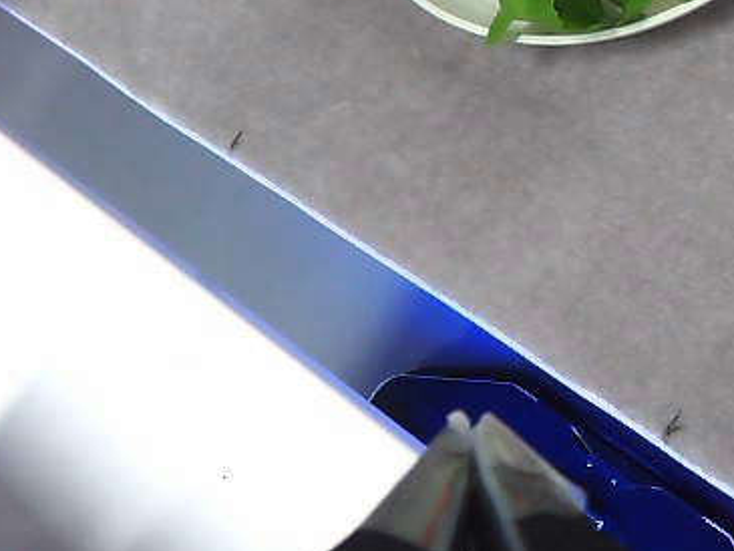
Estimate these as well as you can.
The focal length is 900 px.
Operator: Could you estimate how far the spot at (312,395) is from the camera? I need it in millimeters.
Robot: 365
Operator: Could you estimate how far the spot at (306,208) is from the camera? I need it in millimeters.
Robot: 385
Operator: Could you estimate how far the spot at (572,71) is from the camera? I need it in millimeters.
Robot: 345
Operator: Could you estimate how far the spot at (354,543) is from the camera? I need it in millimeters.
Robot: 94
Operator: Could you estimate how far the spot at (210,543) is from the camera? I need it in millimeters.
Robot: 370
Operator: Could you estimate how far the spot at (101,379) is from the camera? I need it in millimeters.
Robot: 411
